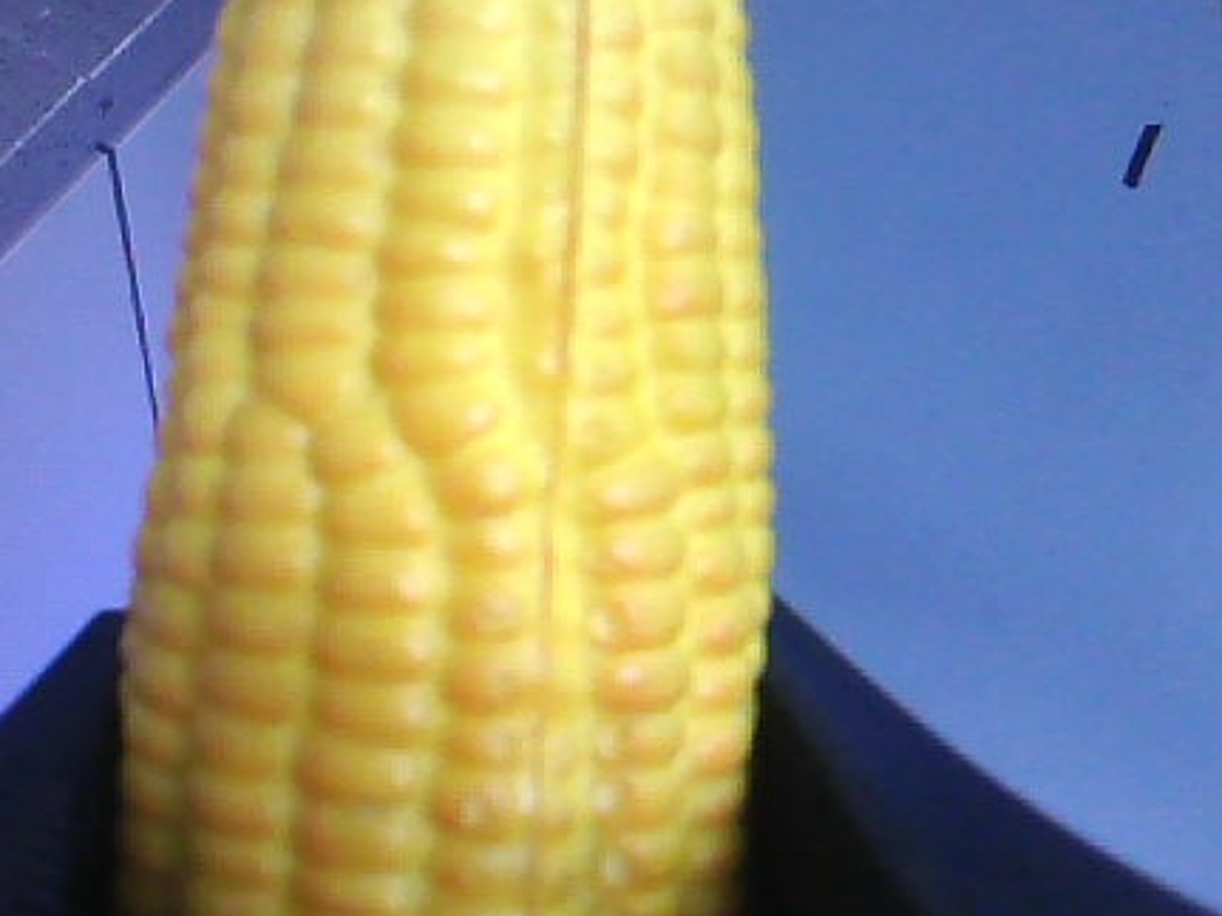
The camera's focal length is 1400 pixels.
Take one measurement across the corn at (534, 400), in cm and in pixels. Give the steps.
Real span ~ 4.2 cm
Edge pixels: (174, 388), (766, 408)
Span in pixels = sqrt((766 - 174)**2 + (408 - 388)**2) = 592 px
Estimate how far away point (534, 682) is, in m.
0.085
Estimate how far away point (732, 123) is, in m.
0.098
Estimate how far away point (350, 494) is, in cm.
8.5
